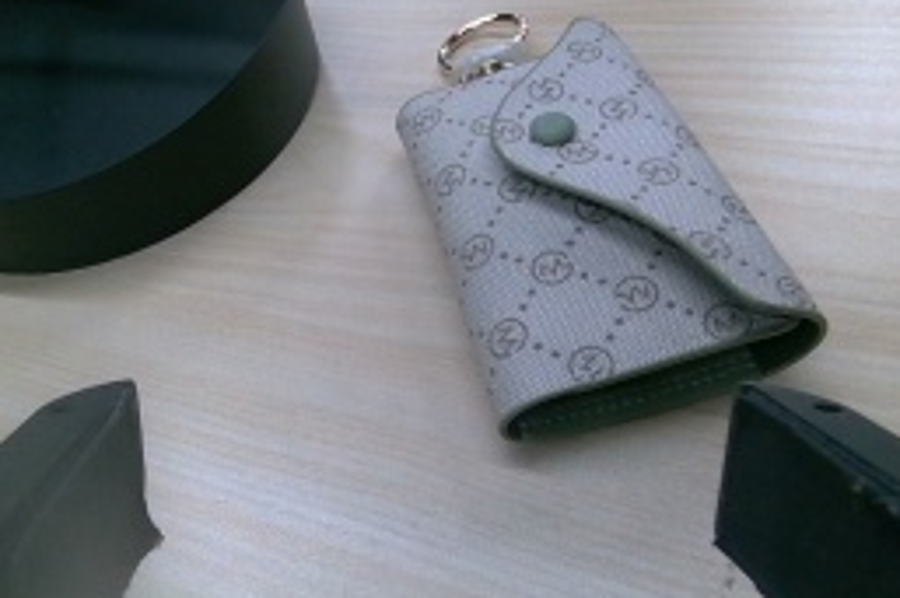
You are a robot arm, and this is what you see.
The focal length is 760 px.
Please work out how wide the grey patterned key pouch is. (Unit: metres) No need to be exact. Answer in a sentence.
The width of the grey patterned key pouch is 0.06 m.
